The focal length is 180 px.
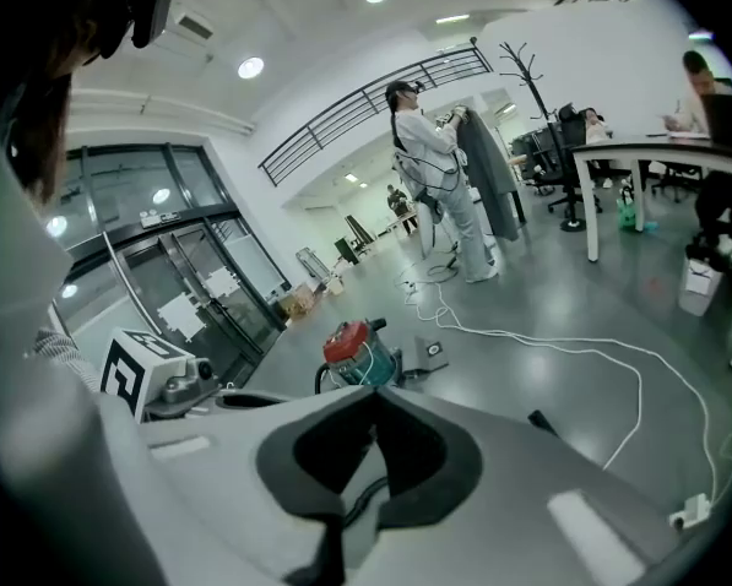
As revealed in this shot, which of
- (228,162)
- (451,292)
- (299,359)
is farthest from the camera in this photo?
(228,162)

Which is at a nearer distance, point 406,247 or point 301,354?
point 301,354

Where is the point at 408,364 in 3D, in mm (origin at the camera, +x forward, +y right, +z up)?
(987, 240, -407)

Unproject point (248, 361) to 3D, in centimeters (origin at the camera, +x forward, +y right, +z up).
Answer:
(248.3, -179.8, -102.3)

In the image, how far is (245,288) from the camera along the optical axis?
2.986 metres

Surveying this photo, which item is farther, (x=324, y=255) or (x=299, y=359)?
(x=324, y=255)

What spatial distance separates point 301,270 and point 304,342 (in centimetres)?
235.4

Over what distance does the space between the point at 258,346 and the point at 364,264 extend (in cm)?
291.3

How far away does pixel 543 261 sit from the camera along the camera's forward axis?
105.8 cm

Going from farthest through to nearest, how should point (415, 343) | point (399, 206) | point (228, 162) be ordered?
point (399, 206), point (228, 162), point (415, 343)

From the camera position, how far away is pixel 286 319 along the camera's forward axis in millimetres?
3522

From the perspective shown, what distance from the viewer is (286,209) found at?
4600mm

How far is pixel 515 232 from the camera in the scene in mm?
1063

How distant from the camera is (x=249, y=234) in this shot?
11.719ft

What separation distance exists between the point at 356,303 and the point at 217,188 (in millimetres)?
3979

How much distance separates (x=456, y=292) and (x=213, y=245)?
3.684m

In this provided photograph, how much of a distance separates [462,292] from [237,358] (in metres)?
2.993

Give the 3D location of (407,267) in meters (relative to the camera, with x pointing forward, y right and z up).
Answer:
(2.585, 0.594, 0.361)

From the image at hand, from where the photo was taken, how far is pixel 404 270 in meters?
2.593

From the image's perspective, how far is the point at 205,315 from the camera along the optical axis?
7.089 feet

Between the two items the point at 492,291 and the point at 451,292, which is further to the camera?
the point at 451,292

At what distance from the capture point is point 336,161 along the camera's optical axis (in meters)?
3.785

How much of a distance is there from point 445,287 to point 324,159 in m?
4.180
